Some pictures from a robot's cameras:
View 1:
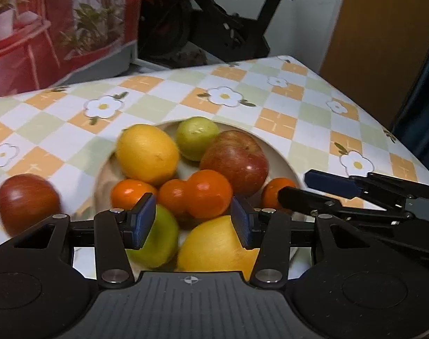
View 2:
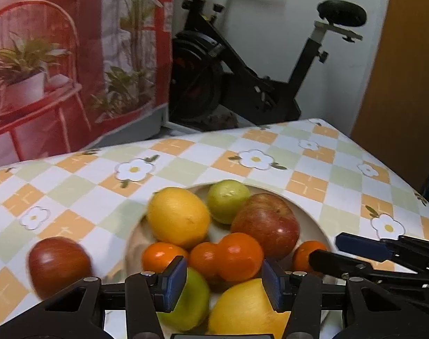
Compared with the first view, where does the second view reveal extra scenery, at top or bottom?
Top

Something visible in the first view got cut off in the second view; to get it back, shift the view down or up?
Down

